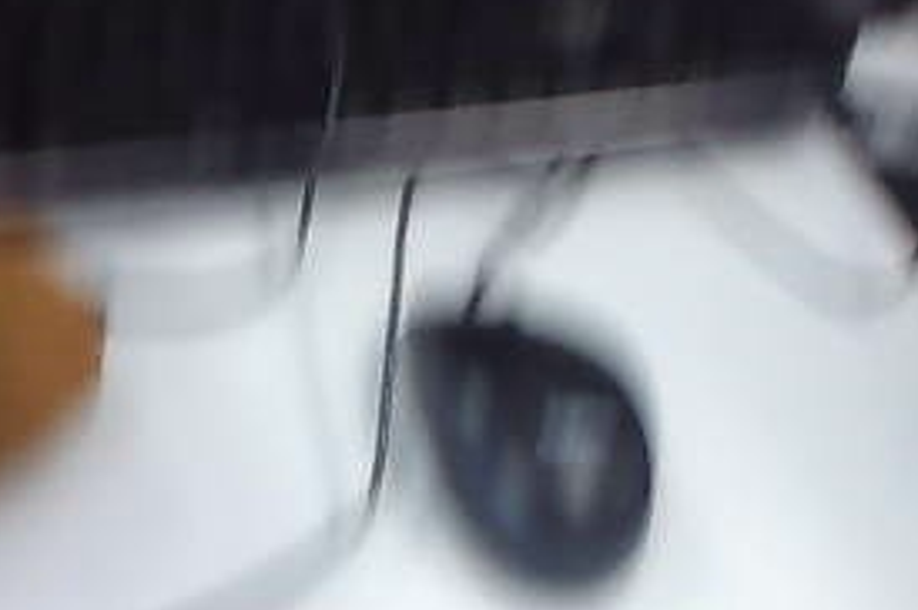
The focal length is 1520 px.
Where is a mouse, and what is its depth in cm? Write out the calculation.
Location: (534, 430)
Edge pixels: (517, 324), (561, 585)
Apparent span = √((561 - 517)² + (585 - 324)²) = 265 px
Physical span ≈ 7.1 cm
Distance = focal length · physical span / apparent span = 1520 · 7.1 / 265 = 40.7 cm
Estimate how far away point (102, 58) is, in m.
0.44
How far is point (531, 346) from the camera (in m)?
0.40
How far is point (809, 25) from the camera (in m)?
0.65
